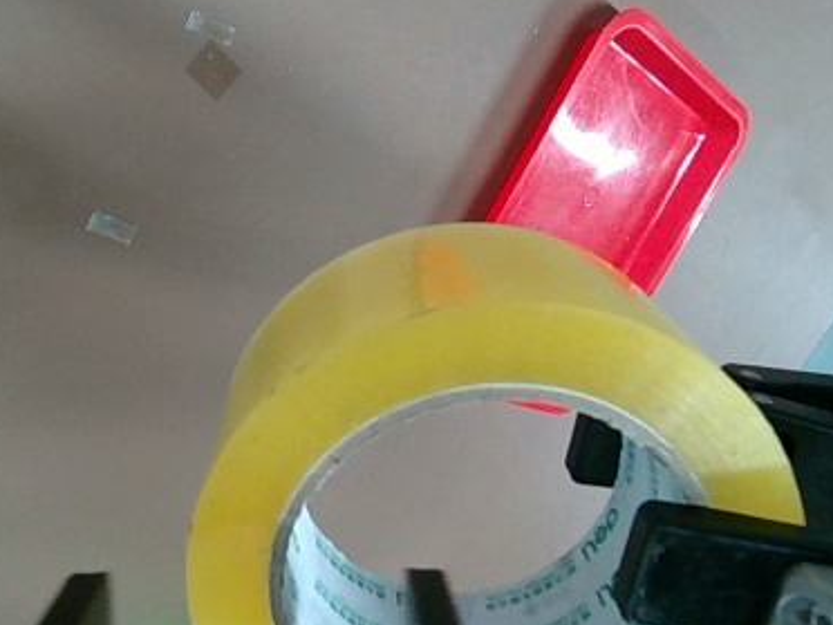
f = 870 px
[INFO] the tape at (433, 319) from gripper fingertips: 6.6 centimetres
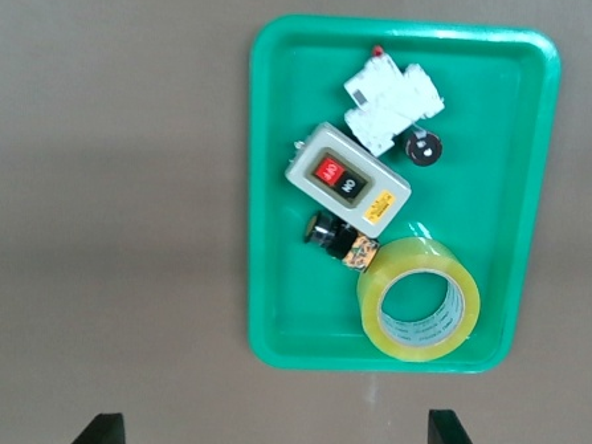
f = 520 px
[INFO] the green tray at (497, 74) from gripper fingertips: 39.6 centimetres
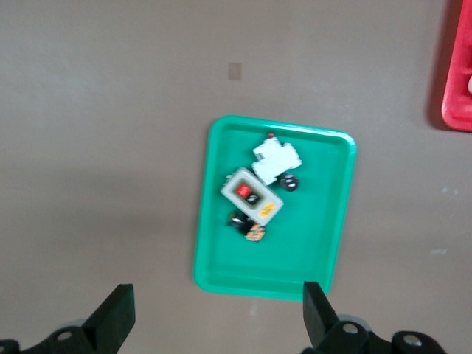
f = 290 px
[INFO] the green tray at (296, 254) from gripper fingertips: 42.7 centimetres
